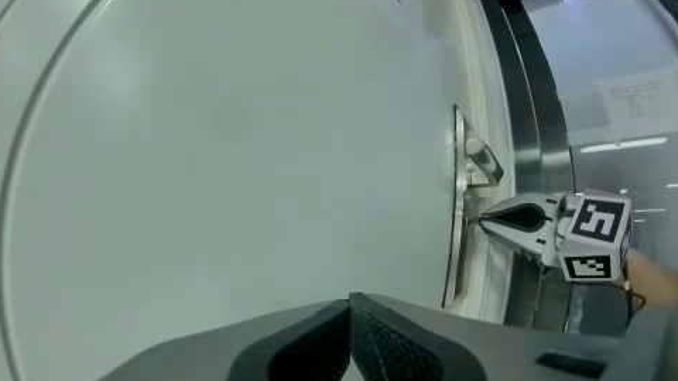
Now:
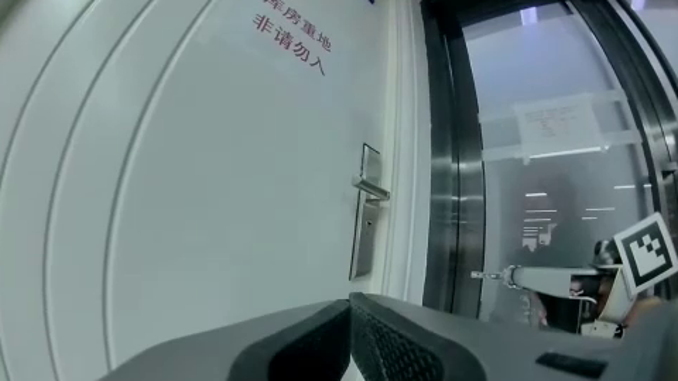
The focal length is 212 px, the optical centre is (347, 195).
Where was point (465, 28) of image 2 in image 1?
[524, 0]
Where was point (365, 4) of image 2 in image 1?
out of view
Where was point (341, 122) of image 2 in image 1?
[428, 68]
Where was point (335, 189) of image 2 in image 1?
[430, 165]
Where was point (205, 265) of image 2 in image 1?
[191, 313]
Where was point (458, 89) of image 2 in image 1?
[528, 64]
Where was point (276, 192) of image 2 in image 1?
[347, 156]
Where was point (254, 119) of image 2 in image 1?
[308, 23]
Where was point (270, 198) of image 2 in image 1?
[336, 166]
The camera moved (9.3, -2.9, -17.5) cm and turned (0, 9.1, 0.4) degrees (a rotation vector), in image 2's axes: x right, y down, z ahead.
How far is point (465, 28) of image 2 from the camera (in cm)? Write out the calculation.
Same point in image 1: (524, 0)
Lens distortion: too large to triangulate
Depth by eye ≈ 101.2 cm
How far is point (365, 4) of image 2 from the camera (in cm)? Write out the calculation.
Same point in image 1: out of view, so can't triangulate
Depth by eye ≈ 61.9 cm
